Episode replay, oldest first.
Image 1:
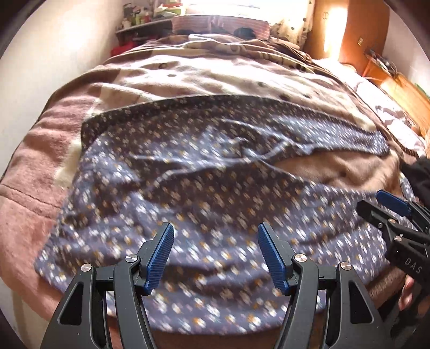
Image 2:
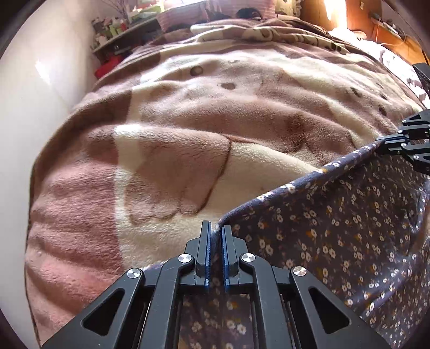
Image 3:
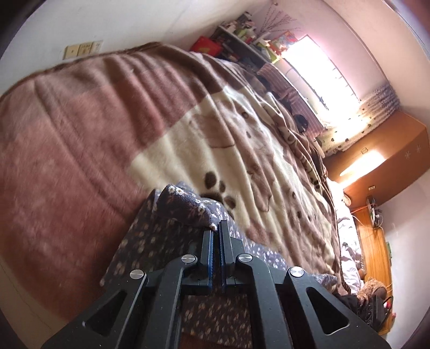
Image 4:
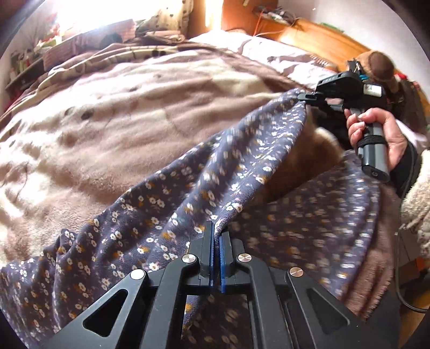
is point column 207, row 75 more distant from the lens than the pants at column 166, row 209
Yes.
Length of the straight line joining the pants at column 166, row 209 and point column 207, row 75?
44.1 cm.
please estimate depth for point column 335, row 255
12.7 cm.
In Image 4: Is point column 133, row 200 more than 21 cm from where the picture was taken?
No.
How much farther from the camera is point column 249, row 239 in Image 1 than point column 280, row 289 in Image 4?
12.8 cm.
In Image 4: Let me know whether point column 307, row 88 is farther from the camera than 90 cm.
No.
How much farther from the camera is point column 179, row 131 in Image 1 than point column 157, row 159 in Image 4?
7.8 cm.
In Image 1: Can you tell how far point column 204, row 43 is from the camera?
61.2 cm.
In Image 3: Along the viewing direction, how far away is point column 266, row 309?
4.6 cm.
